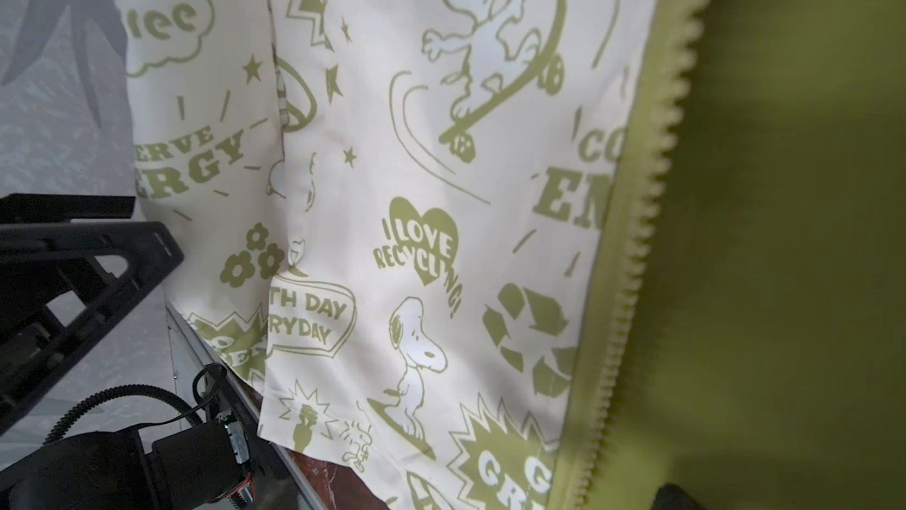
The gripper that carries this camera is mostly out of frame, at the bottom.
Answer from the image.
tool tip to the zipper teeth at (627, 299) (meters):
0.062
